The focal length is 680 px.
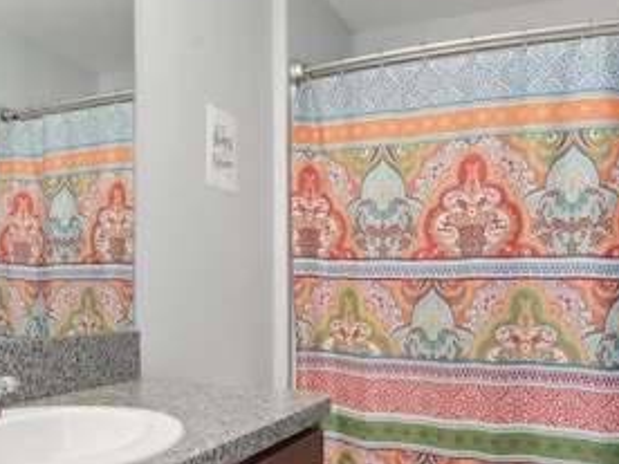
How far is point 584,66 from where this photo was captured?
2.19 metres

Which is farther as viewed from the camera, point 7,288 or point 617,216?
point 617,216

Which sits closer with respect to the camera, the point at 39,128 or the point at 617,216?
the point at 39,128

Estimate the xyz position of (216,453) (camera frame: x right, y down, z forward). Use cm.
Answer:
(-14, 32, 95)

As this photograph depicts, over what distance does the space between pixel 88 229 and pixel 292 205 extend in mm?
1020

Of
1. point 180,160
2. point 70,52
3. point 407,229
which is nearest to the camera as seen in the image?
point 70,52

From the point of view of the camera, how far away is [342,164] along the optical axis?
2429mm

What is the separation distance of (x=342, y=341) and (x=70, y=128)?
1.24 metres

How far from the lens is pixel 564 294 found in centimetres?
213

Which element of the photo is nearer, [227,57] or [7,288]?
[7,288]

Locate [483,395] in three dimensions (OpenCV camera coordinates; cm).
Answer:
(55, 53, 219)

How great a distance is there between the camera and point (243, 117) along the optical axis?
2.25 meters

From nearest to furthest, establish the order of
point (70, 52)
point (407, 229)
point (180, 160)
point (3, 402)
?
1. point (3, 402)
2. point (70, 52)
3. point (180, 160)
4. point (407, 229)

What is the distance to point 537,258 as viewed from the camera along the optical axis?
85.1 inches

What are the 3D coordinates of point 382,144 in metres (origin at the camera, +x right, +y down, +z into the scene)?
(0.24, -0.29, 2.38)

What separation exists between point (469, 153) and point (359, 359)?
77 cm

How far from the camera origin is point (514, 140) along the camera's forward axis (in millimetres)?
2212

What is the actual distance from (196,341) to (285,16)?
1.24 meters

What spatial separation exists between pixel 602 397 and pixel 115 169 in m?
1.56

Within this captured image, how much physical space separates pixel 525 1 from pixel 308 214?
52.4 inches

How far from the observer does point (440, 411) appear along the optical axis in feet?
7.32

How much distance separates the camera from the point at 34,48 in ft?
4.71

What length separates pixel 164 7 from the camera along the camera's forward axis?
6.06 ft
